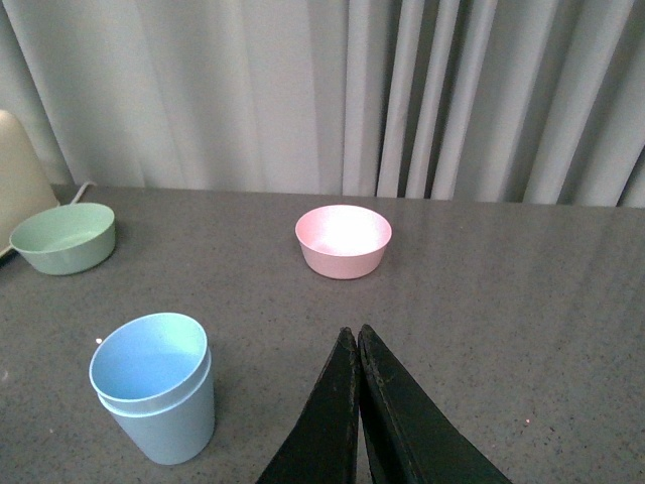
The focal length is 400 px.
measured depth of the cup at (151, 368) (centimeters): 32.2
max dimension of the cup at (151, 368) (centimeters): 11.1
